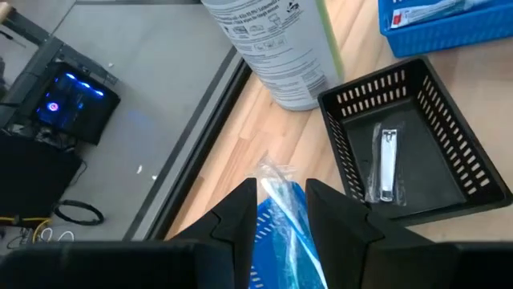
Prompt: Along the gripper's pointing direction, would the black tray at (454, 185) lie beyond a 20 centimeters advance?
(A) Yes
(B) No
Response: (B)

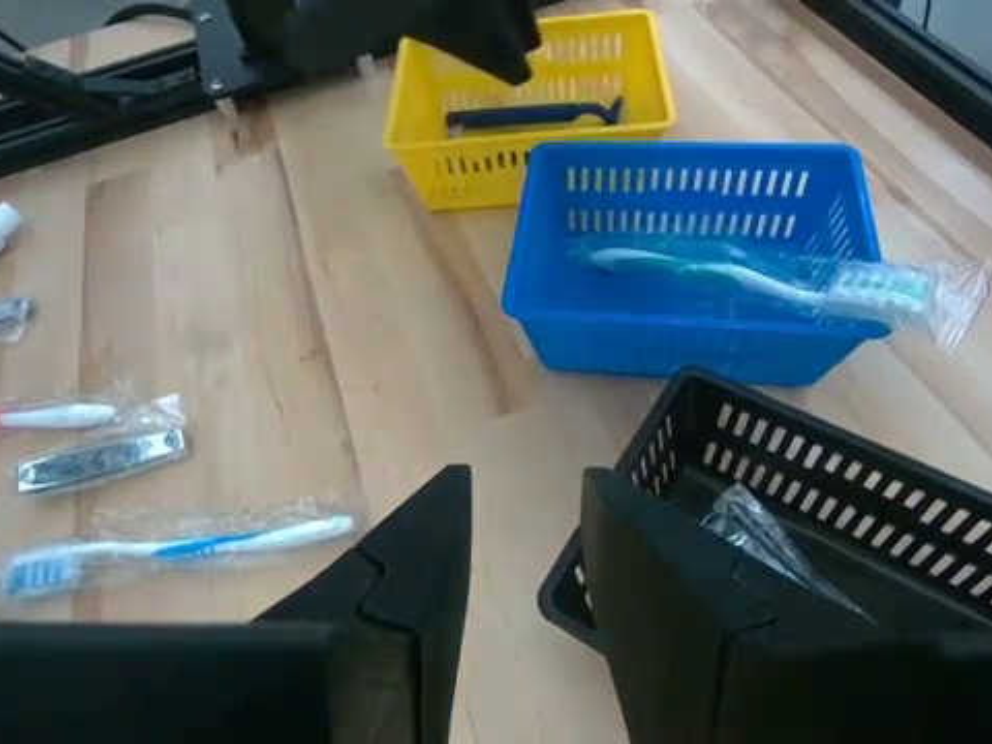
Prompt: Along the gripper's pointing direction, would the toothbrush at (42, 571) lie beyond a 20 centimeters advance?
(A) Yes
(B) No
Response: (B)

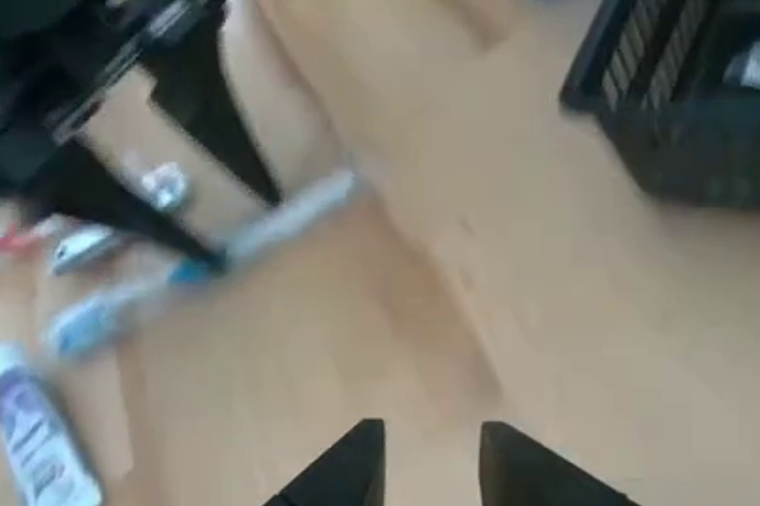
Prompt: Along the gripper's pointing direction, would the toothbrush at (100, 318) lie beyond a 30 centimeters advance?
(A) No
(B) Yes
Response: (A)

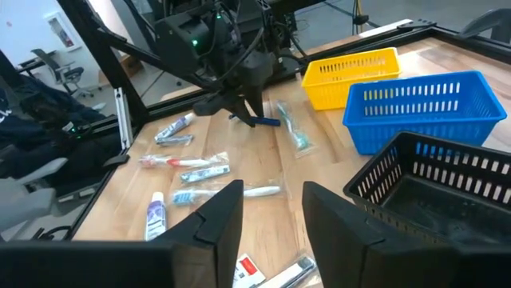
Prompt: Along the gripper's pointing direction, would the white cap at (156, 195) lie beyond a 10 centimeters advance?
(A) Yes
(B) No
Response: (A)

